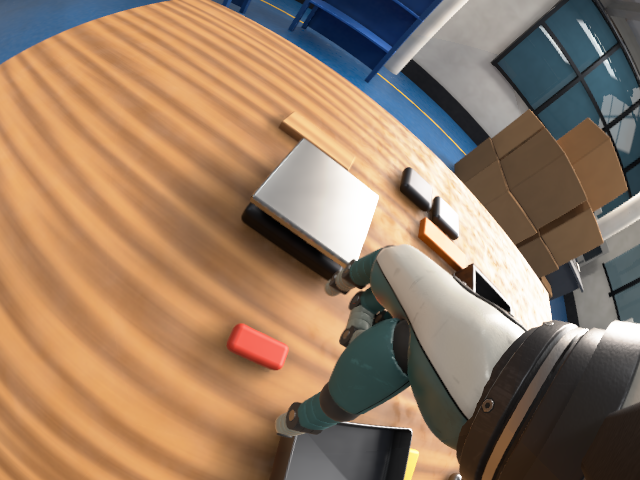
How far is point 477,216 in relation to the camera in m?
0.717

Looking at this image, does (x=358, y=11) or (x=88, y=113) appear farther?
(x=358, y=11)

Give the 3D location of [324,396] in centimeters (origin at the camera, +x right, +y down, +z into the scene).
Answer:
(0.2, 7.1, 11.0)

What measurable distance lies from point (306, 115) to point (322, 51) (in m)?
2.949

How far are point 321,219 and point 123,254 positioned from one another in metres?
0.221

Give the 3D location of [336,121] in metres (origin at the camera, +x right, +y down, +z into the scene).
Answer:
(0.034, -0.247, 0.529)

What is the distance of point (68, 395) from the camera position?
0.139 m

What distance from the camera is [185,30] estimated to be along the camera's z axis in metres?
0.434

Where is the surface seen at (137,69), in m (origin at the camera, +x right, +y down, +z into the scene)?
(-0.313, -0.292, 0.326)

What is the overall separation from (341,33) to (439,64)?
2.027 meters

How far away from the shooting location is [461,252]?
0.528m

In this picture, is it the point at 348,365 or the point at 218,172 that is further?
the point at 218,172

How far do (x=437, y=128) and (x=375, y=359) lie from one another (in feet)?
13.225

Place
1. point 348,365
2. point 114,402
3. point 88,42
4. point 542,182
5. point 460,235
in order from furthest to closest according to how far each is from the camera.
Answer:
point 542,182, point 460,235, point 88,42, point 114,402, point 348,365

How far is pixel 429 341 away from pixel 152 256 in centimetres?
26.7

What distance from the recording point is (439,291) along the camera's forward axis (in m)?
0.091

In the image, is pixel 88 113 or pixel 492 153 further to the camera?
pixel 492 153

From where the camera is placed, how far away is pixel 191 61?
39.7 centimetres

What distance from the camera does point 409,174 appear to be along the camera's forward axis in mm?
531

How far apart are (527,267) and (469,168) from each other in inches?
86.25

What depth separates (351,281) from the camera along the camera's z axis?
18.1cm

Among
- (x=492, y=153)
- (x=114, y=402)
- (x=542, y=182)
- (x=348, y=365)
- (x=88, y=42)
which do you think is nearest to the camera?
(x=348, y=365)

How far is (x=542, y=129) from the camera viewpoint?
1815 mm
